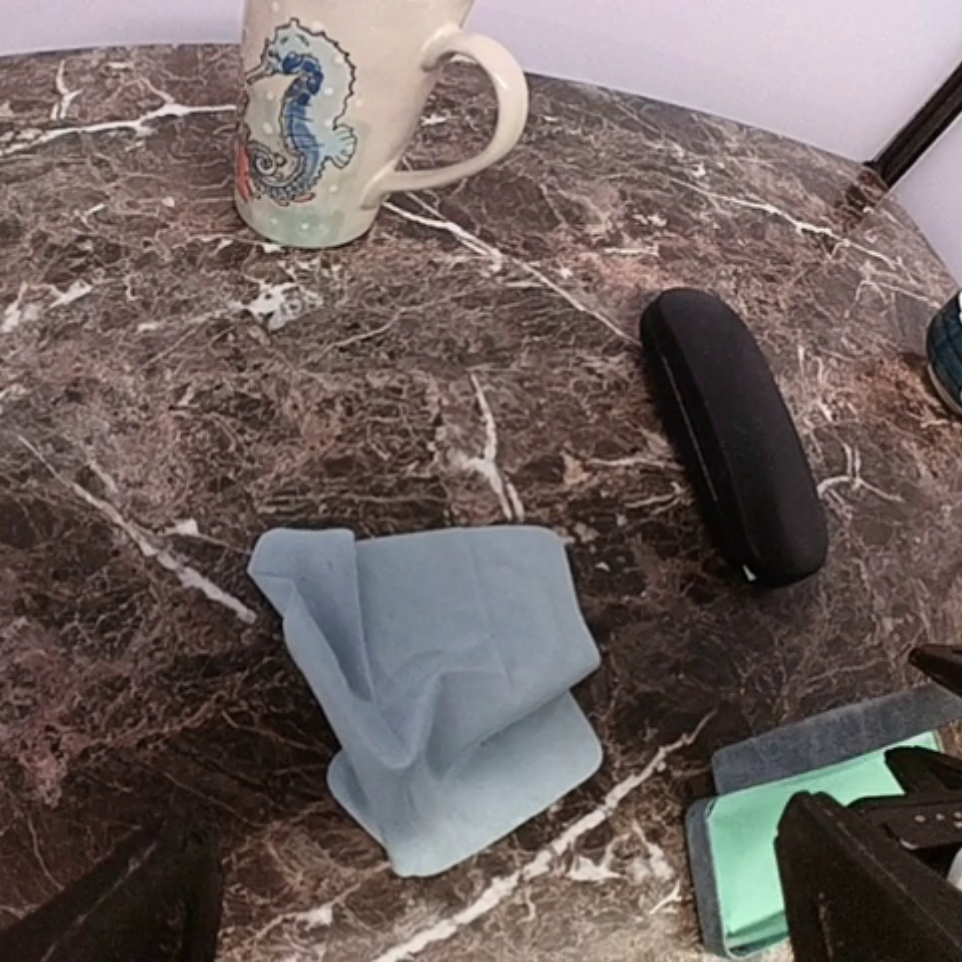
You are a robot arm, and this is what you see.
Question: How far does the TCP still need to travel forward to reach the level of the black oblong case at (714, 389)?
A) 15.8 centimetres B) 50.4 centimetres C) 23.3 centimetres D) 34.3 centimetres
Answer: C) 23.3 centimetres

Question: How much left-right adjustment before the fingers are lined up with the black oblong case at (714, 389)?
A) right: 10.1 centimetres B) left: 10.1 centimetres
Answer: A) right: 10.1 centimetres

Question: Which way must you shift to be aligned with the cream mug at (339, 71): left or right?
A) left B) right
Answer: A) left

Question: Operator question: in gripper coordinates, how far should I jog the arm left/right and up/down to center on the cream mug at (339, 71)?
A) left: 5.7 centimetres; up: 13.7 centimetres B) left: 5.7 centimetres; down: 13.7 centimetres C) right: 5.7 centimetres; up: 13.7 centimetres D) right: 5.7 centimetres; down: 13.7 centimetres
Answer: A) left: 5.7 centimetres; up: 13.7 centimetres

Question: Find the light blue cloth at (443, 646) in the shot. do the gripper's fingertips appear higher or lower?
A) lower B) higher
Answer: A) lower

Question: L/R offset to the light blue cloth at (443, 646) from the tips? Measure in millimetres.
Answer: Left: 18 millimetres

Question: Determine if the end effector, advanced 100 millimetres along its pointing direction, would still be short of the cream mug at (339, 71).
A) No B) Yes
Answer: B) Yes

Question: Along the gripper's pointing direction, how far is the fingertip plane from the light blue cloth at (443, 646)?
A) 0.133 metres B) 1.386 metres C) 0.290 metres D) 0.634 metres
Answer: A) 0.133 metres

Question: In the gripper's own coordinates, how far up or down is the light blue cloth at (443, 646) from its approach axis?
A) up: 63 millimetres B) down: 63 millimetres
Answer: B) down: 63 millimetres

